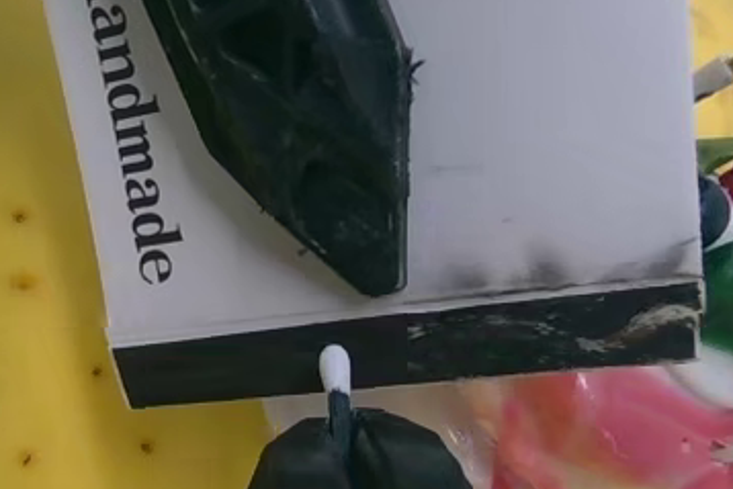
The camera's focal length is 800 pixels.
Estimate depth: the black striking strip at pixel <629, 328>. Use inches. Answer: From where the picture was taken, the black striking strip at pixel <629, 328> is about 3.9in away.
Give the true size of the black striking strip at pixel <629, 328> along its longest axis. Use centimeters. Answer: Taking its longest dimension, the black striking strip at pixel <629, 328> measures about 7.8cm.
